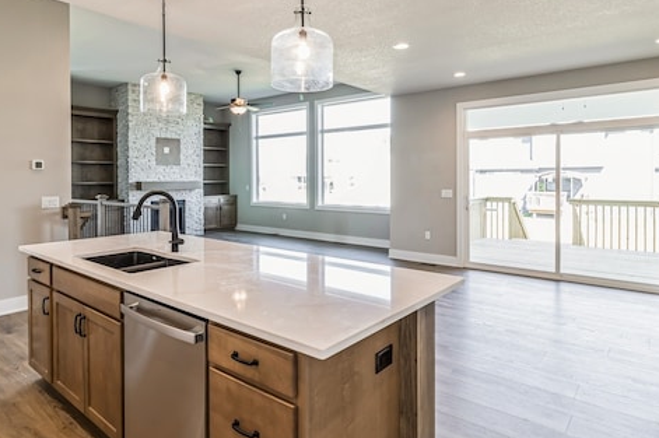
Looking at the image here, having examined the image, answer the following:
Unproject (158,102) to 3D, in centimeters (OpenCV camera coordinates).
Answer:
(-126, -86, 297)

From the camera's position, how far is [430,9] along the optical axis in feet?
11.0

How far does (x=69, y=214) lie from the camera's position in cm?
407

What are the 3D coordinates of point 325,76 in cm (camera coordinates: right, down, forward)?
(-3, -80, 231)

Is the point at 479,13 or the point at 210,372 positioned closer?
the point at 210,372

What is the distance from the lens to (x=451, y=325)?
13.0 ft

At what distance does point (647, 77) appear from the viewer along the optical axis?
4.95 meters

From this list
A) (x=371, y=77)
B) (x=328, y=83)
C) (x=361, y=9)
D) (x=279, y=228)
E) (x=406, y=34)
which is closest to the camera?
(x=328, y=83)

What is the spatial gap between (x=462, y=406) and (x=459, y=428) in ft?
0.78

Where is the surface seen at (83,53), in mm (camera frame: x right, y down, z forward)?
(-3676, -2463, 5855)

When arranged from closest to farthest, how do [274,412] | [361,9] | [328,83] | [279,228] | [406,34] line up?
1. [274,412]
2. [328,83]
3. [361,9]
4. [406,34]
5. [279,228]

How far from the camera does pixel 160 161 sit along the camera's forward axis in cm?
847

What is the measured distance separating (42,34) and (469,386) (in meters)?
4.83

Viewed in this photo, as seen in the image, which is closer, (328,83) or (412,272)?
(412,272)

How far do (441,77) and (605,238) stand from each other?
293 centimetres

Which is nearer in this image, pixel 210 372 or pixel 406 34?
pixel 210 372

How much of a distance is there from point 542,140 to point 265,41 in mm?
3839

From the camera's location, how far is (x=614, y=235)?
18.7ft

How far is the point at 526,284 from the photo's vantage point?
543 centimetres

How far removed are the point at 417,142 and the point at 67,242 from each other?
17.2 feet

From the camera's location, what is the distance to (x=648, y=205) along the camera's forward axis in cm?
535

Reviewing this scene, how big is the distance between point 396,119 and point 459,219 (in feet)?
6.14

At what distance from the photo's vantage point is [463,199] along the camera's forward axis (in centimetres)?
631
